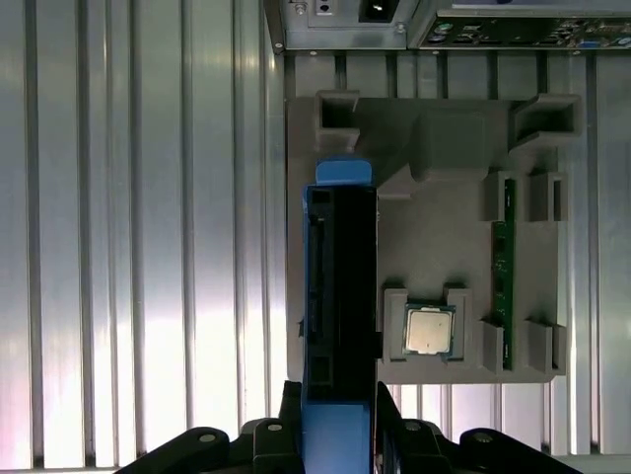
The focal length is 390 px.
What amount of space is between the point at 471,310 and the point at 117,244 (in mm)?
277

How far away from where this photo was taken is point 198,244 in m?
0.302

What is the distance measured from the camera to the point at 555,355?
28.1 cm

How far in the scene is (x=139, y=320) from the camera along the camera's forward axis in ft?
0.992

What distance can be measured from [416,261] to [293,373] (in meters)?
0.127

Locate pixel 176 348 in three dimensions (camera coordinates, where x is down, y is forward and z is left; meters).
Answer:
(0.083, 0.303, 0.108)

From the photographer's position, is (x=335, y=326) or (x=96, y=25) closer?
(x=335, y=326)

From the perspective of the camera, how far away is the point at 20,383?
30.2 centimetres

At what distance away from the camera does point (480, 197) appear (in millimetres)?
296

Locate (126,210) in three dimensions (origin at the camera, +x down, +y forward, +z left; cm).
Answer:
(-2.4, 30.1, 14.7)

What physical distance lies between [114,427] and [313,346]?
10.34 inches

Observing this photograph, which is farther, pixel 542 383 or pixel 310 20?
pixel 542 383

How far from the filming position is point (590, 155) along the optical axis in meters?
0.306

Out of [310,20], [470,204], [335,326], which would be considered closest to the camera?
[335,326]

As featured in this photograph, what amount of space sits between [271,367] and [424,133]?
219mm

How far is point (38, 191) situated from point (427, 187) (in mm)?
300

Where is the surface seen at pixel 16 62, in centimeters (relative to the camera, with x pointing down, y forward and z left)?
(-13.8, 29.8, 23.1)

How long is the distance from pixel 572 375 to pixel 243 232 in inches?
11.25

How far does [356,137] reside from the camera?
262 millimetres

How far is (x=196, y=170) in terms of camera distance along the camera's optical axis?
302 mm

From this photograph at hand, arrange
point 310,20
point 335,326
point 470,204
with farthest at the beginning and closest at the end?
point 470,204
point 310,20
point 335,326

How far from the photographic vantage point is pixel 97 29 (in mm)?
299

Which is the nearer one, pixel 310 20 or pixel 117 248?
pixel 310 20
